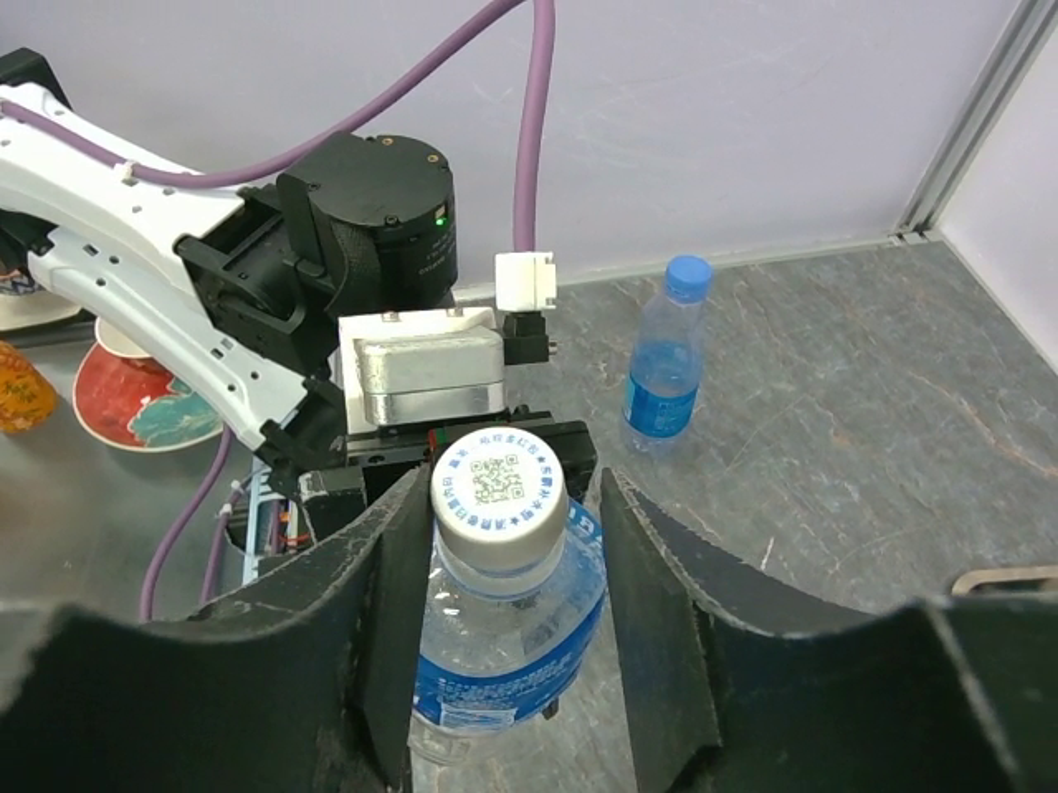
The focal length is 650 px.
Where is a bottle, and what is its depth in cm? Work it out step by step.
Location: (667, 367)
Edge pixels: (635, 347), (703, 361)
Size in the image = sqrt((703 - 635)^2 + (361 - 347)^2) = 69 px
Actual size: about 5.7 cm
Depth = focal length * actual size / size in the image = 650 * 5.7 / 69 = 53.7 cm
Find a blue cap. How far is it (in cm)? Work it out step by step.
Location: (688, 273)
Edge pixels: (685, 303), (691, 257)
Size in the image = sqrt((691 - 685)^2 + (303 - 257)^2) = 46 px
Actual size: about 3.3 cm
Depth = focal length * actual size / size in the image = 650 * 3.3 / 46 = 46.6 cm
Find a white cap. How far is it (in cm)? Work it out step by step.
Location: (498, 486)
Edge pixels: (486, 430), (514, 571)
Size in the image = sqrt((514 - 486)^2 + (571 - 430)^2) = 144 px
Actual size: about 3.1 cm
Depth = focal length * actual size / size in the image = 650 * 3.1 / 144 = 14.0 cm
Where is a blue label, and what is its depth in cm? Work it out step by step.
Location: (658, 417)
Edge pixels: (625, 404), (690, 414)
Size in the image = sqrt((690 - 625)^2 + (414 - 404)^2) = 66 px
Actual size: about 5.8 cm
Depth = focal length * actual size / size in the image = 650 * 5.8 / 66 = 57.1 cm
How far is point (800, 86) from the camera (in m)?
0.697
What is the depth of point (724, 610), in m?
0.073
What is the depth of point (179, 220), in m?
0.328
